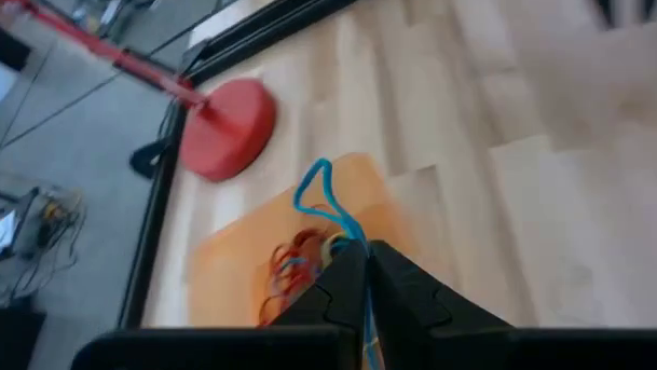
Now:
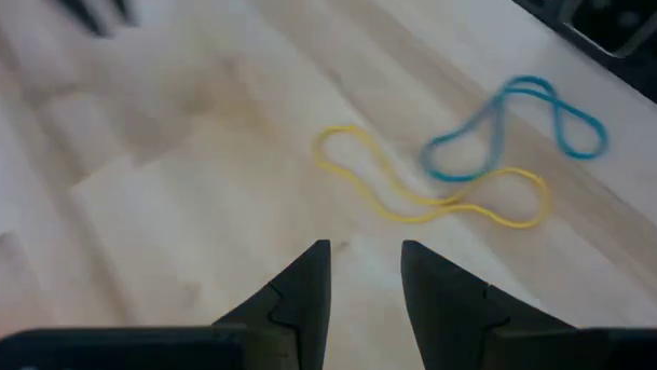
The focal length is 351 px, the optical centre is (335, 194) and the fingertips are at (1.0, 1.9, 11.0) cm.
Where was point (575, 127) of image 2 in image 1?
out of view
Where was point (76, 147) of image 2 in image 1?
[500, 117]
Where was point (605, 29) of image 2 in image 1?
out of view
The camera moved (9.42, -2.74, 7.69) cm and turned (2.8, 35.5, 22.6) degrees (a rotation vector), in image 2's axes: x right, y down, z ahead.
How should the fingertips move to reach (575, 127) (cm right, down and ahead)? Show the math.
Match in image 1: out of view, so can't triangulate
Depth by eye: about 20.9 cm
Right of the camera: about 14.5 cm
Down from the camera: about -4.0 cm
From the fingertips = (right, down, depth) - fingertips = (14.5, -4.0, 20.9) - (1.0, 1.9, 11.0) = (13.5, -5.9, 9.9) cm
Is that point where the fingertips would close? no
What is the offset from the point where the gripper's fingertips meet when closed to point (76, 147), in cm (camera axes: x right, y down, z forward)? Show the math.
Match in image 1: (500, 117)
Lens distortion: small
Without the rotation = (500, 117) rotated by (-2.8, -35.5, -22.6) degrees = (240, 127)
Parallax in x = 240 - 76 = 164 px
Pixels from centre = 240 - 335 = -95 px
Depth = (focal length * move right - pixels from centre * move ahead) / parallax = (351 * 9.42 - (-95) * 7.69) / 164 = (3306.42 - (-730.55)) / 164 = 4036.97 / 164 = 24.6 cm
Right of the camera: about -18.5 cm
Down from the camera: about -3.3 cm
From the fingertips = (right, down, depth) - fingertips = (-18.5, -3.3, 24.6) - (1.0, 1.9, 11.0) = (-19.5, -5.2, 13.6) cm
Is that point where the fingertips would close? no
